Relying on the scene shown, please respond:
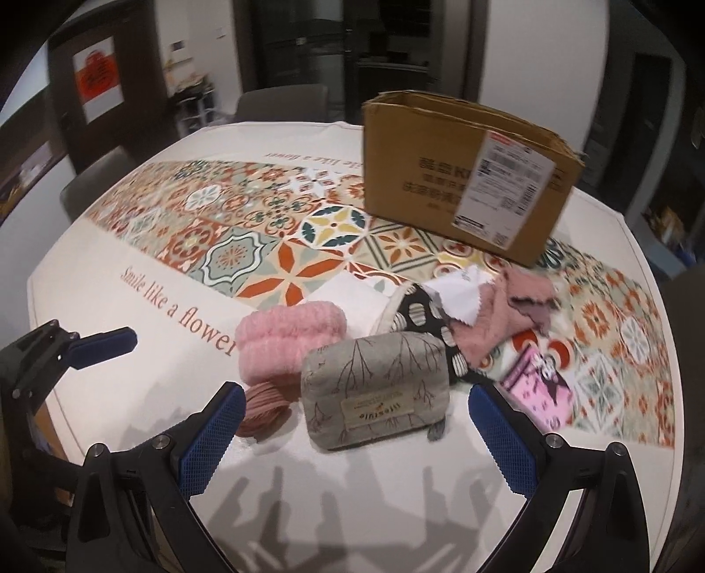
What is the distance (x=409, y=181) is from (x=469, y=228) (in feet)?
0.286

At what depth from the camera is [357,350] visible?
0.154 metres

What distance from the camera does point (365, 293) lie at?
0.261 meters

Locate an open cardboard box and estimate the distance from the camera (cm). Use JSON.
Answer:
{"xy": [463, 181], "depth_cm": 24.5}

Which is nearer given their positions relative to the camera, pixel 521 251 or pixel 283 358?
pixel 283 358

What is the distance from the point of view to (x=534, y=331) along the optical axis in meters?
0.233

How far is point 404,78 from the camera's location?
2306 millimetres

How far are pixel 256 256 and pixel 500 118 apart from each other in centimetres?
37.1

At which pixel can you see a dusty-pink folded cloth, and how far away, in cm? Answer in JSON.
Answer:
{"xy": [263, 408], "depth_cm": 16.6}

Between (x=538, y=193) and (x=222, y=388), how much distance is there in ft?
0.982

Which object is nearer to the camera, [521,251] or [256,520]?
[256,520]

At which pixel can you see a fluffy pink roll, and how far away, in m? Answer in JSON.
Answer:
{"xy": [289, 346], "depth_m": 0.180}

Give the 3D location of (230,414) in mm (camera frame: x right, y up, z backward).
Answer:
(-49, -43, -92)

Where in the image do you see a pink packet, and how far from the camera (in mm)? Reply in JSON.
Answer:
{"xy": [540, 390], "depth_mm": 168}

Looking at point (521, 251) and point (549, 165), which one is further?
point (521, 251)

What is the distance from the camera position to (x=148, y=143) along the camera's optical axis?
1.295 m

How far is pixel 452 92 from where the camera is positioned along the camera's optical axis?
1.068 m

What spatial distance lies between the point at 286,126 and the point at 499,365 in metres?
0.770

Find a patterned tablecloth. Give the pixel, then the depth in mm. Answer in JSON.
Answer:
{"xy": [247, 247], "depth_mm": 311}

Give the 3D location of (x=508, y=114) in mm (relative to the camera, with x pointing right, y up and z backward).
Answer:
(207, 258, -261)

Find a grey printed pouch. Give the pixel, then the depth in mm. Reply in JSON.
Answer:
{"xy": [375, 395], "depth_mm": 162}

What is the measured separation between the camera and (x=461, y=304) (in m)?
0.228

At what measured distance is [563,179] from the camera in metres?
0.184
